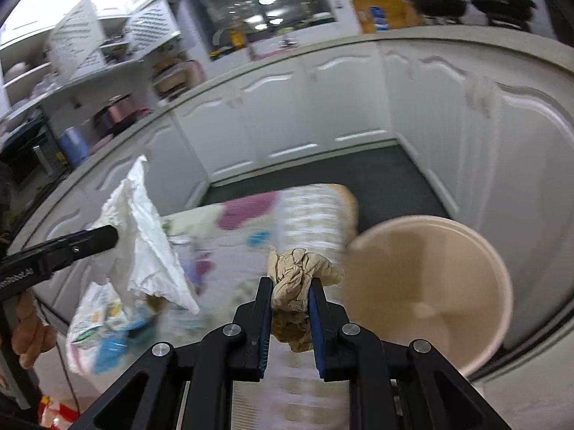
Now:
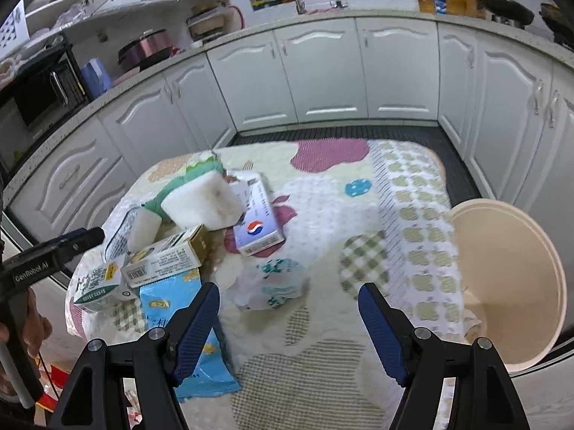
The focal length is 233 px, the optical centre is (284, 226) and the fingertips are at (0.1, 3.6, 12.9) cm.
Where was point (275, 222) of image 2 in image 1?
[196, 275]
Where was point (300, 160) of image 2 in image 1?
[223, 220]
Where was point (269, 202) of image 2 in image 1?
[194, 260]
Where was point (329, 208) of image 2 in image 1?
[236, 259]
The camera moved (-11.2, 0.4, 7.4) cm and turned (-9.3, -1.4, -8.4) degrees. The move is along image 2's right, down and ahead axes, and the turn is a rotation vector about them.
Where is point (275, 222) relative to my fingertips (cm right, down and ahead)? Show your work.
Match in image 1: (196, 275)
Lens distortion: too large to triangulate
Depth ~ 23.3 cm
Right of the camera = (x - centre x) * depth / focal length = (275 - 284) * 23.3 / 233 = -0.9 cm
Down from the camera = (y - centre y) * depth / focal length = (222 - 226) * 23.3 / 233 = -0.4 cm
From the fingertips = (right, down, depth) - fingertips = (-0.9, -0.4, 23.3) - (0.1, 3.6, 12.9) = (-1.0, -4.0, 10.4) cm
Between the fingers? no
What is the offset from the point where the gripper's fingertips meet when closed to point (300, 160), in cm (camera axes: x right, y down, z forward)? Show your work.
Match in image 1: (223, 220)
Lens distortion: small
Without the rotation = (223, 220) rotated by (9.3, 1.4, 8.4) degrees = (232, 173)
Parallax in x = 232 - 300 = -68 px
Pixels from centre = 232 - 284 = -52 px
Depth = (focal length * move right - pixels from centre * move ahead) / parallax = (233 * (-11.2) - (-52) * 7.4) / (-68) = (-2609.6 - (-384.8)) / (-68) = -2224.8 / (-68) = 32.7 cm
Right of the camera ~ 2.3 cm
Down from the camera ~ -9.5 cm
From the fingertips = (right, down, depth) - fingertips = (2.3, -9.5, 32.7) - (0.1, 3.6, 12.9) = (2.2, -13.1, 19.8) cm
Between the fingers? no
